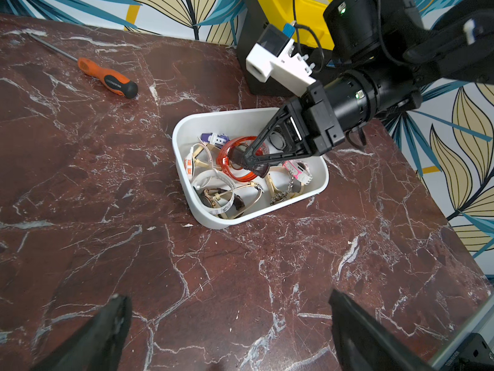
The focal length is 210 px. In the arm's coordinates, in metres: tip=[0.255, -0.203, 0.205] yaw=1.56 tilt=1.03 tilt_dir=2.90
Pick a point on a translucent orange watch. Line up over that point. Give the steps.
Translucent orange watch: at (225, 156)
Where the gripper would land: (172, 308)
Offset right in the image ~ 0.044 m
Offset up in the image ~ 0.181 m
Image right, in the arm's axes = (cos(yaw), sin(yaw)) = (cos(1.56), sin(1.56)) = (0.011, 1.000)
Image up, in the arm's axes = (-sin(yaw), cos(yaw)) = (-1.000, 0.011)
Move = offset right * image right + offset up * image up = 0.044 * (0.011, 1.000) + 0.181 * (-1.000, 0.011) = (-0.181, 0.046) m
Target = tip + move = (0.255, -0.203) + (-0.181, 0.046) = (0.074, -0.157) m
Length of the move = sqrt((-0.181)**2 + 0.046**2) = 0.187 m
Already lined up (within 0.02 m)? 0.187 >= 0.02, so no
